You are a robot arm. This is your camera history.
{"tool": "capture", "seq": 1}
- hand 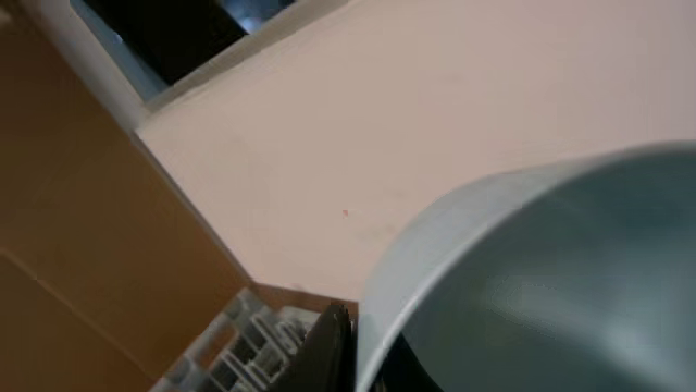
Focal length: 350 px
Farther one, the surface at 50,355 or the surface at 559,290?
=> The surface at 50,355 is further away.
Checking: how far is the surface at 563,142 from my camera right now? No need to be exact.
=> About 24 centimeters from the camera.
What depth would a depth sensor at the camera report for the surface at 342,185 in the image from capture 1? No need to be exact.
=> I'd say 38 centimeters.
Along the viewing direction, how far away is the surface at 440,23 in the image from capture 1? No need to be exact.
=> Somewhere near 24 centimeters.
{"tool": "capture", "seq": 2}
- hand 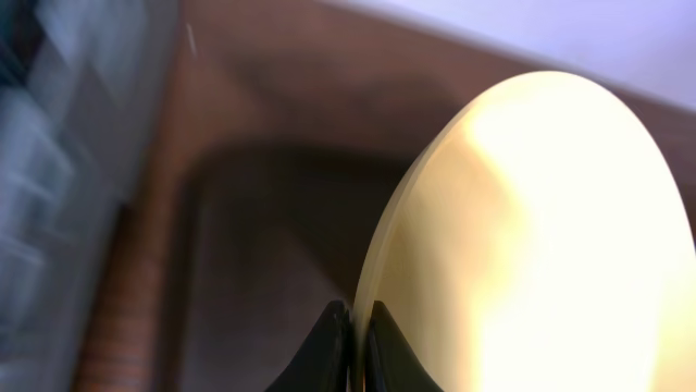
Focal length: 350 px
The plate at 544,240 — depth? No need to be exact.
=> Depth: 15 centimeters.
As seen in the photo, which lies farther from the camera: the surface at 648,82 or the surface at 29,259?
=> The farther one is the surface at 648,82.
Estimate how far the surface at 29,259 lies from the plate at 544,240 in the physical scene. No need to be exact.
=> The distance is about 20 centimeters.
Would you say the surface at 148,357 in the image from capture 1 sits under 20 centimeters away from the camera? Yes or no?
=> No.
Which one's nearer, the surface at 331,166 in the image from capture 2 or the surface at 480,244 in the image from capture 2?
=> The surface at 480,244 in the image from capture 2 is closer to the camera.
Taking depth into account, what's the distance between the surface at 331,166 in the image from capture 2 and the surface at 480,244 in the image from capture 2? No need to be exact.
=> Around 14 centimeters.
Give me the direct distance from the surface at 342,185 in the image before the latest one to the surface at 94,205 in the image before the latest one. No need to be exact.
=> That's roughly 38 centimeters.
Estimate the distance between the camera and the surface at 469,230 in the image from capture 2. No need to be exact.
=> 13 centimeters, roughly.
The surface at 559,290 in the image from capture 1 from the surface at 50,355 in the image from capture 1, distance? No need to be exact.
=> They're about 60 centimeters apart.
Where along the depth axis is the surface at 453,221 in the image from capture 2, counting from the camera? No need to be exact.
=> Somewhere near 12 centimeters.
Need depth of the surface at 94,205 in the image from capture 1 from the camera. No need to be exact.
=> About 50 centimeters from the camera.
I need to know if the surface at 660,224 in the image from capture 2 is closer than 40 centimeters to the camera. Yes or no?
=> Yes.
